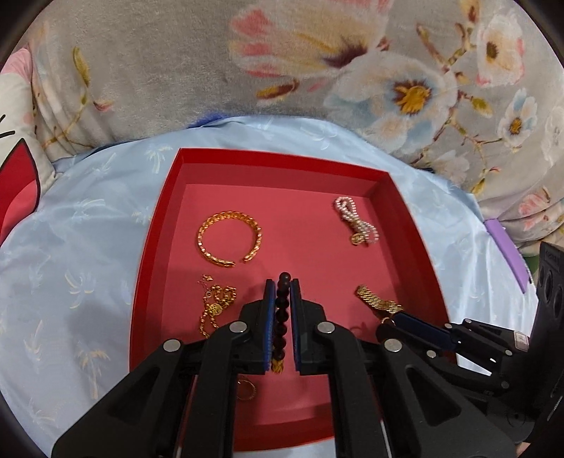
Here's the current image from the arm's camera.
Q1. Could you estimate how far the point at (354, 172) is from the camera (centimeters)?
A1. 23.7 cm.

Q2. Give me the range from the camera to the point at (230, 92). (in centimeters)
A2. 24.1 cm.

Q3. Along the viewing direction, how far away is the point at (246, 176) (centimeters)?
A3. 23.0 cm.

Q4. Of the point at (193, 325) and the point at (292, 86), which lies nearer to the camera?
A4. The point at (193, 325).

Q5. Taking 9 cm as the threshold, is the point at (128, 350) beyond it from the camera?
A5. Yes.

